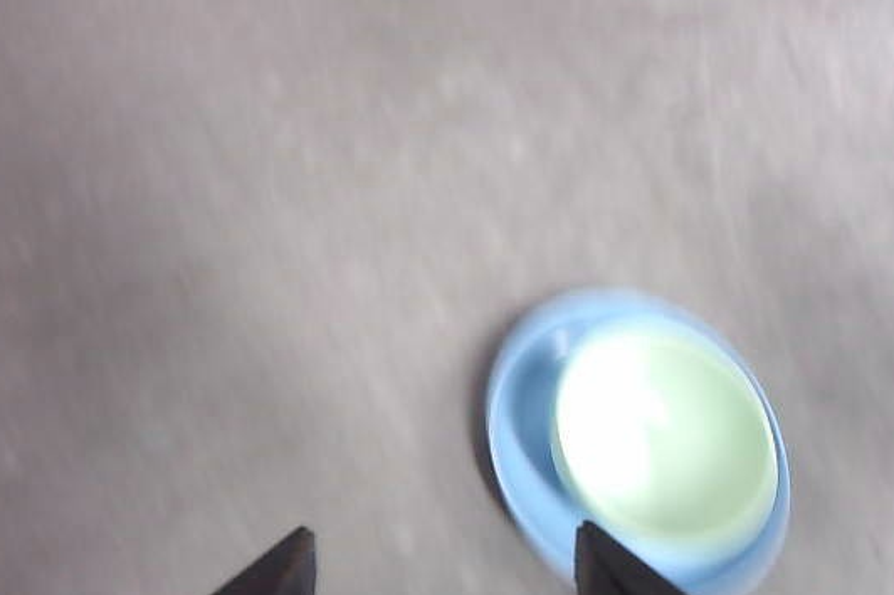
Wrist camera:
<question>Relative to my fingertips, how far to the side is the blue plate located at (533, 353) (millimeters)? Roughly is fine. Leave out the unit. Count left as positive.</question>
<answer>-53</answer>
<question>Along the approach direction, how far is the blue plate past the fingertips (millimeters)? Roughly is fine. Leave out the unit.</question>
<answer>345</answer>
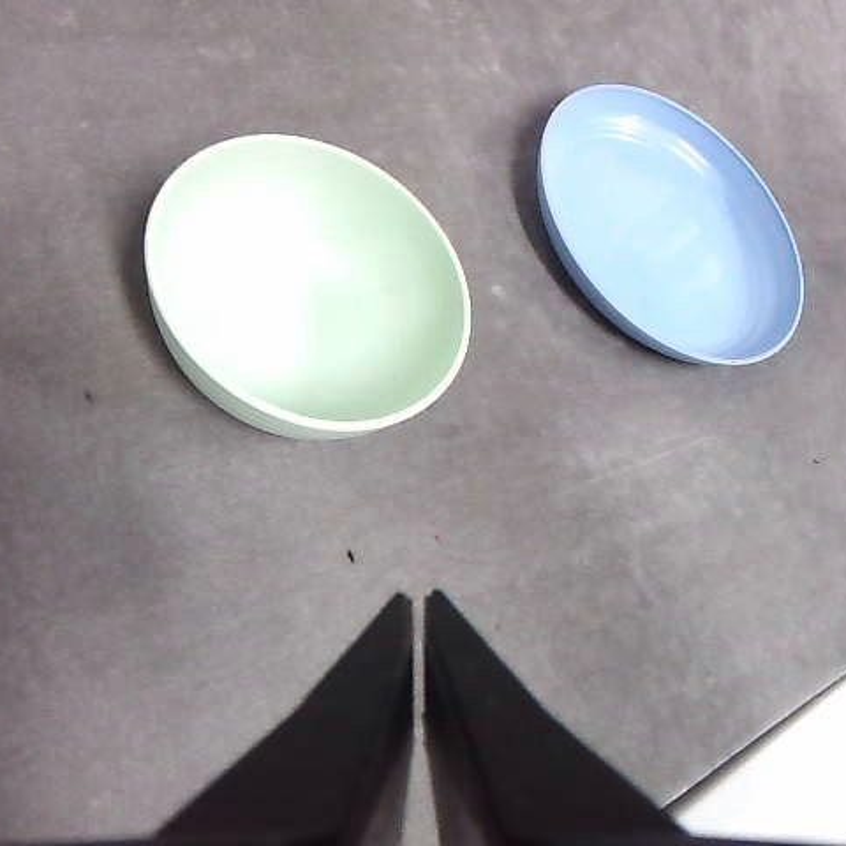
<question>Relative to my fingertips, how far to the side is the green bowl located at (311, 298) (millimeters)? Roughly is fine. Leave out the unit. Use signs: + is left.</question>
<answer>52</answer>
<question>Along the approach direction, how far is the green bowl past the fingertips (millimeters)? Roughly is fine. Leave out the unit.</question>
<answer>267</answer>
